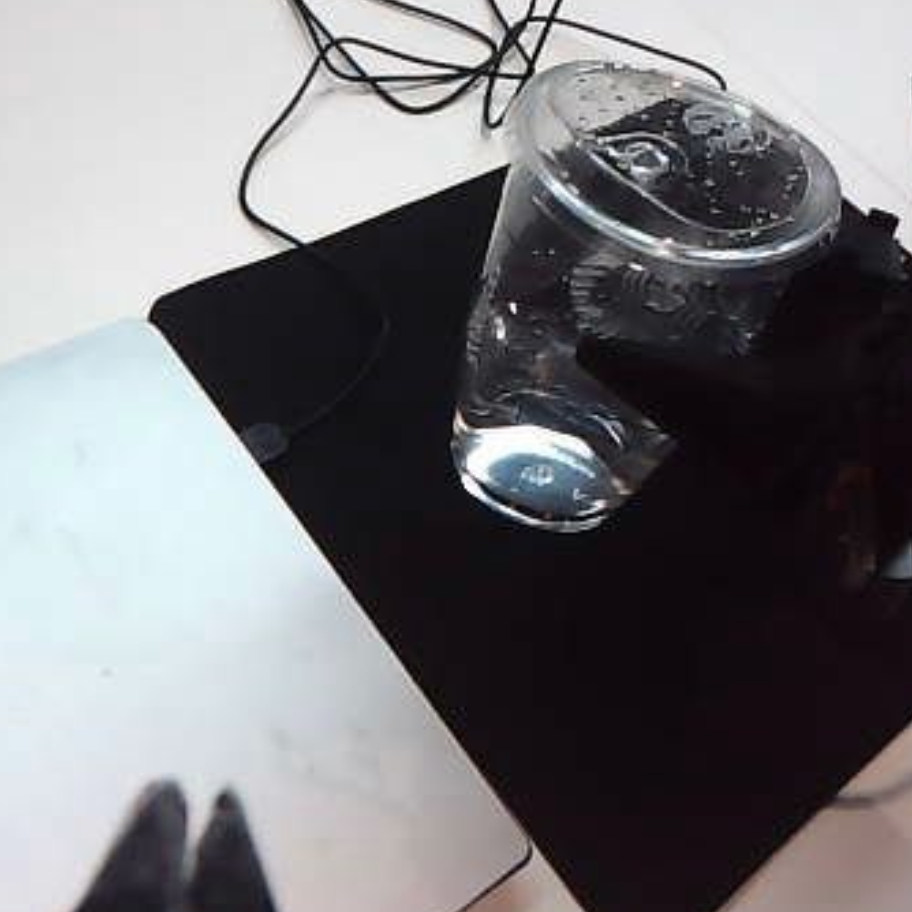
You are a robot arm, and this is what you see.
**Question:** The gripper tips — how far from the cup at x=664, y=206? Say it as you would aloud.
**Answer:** Twenty-nine centimetres.

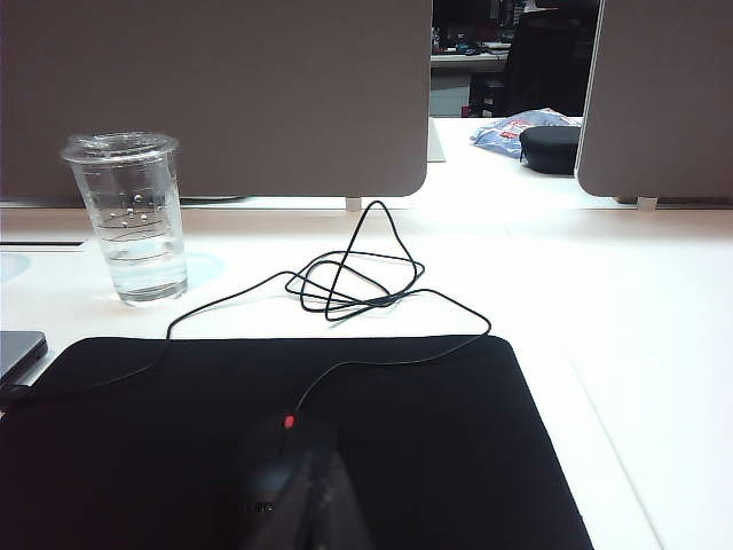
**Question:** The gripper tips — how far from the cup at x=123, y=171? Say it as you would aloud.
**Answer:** Forty-one centimetres.

